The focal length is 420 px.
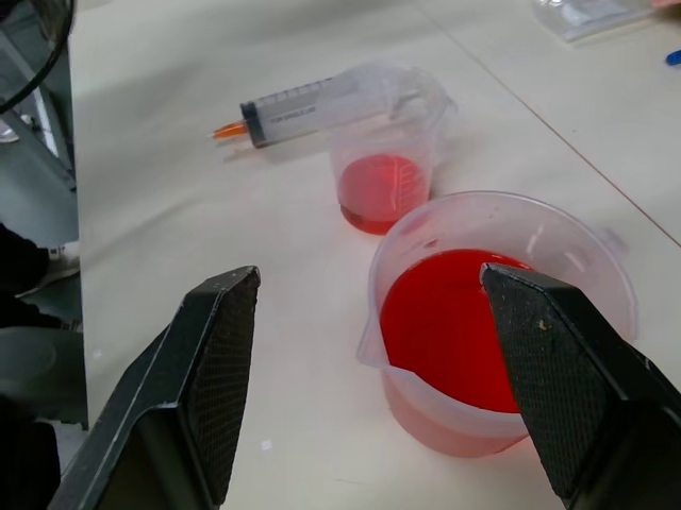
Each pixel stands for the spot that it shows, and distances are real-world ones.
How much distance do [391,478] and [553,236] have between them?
144 millimetres

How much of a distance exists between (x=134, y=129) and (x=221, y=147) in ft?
0.32

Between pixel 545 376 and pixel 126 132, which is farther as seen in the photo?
pixel 126 132

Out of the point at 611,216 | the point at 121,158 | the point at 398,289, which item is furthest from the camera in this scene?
the point at 121,158

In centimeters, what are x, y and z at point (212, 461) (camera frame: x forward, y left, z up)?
(6.6, 2.0, -3.3)

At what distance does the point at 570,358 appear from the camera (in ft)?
0.22

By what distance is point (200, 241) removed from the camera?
31.3 centimetres

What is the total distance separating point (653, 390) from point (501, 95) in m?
0.37

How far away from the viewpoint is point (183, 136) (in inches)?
15.00

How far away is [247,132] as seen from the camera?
0.36 meters

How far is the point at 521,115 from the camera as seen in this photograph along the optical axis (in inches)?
14.10

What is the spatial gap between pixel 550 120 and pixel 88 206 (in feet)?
1.30

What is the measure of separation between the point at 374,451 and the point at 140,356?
0.610 ft

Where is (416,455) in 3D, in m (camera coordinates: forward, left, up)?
(0.217, -0.042, -0.103)

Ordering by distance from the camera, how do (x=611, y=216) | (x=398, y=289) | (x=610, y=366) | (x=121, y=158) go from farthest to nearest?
(x=121, y=158) > (x=611, y=216) > (x=398, y=289) > (x=610, y=366)

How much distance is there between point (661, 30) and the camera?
0.41 metres

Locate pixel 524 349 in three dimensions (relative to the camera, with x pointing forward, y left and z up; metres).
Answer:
(0.082, -0.037, -0.018)

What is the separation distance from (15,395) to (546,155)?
1.696 feet

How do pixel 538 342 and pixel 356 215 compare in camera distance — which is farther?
pixel 356 215

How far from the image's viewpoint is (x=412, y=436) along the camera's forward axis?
8.73 inches

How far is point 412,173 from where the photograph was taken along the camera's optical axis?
263 millimetres

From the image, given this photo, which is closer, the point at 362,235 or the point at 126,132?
the point at 362,235

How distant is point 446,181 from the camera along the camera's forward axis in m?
0.32
